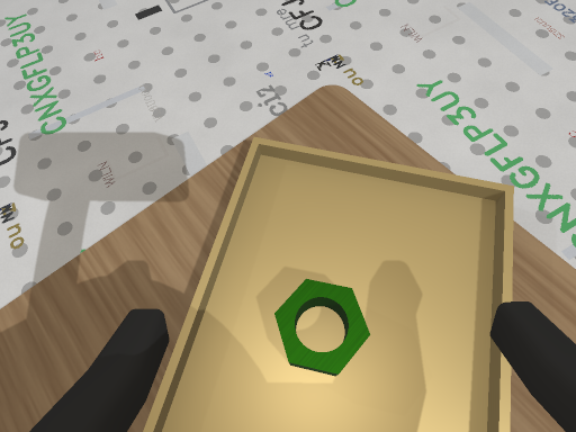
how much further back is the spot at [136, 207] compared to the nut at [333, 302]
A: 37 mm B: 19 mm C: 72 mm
A
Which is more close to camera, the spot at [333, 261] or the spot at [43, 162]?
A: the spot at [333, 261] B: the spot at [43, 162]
A
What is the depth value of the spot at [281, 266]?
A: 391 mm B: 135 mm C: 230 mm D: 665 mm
B
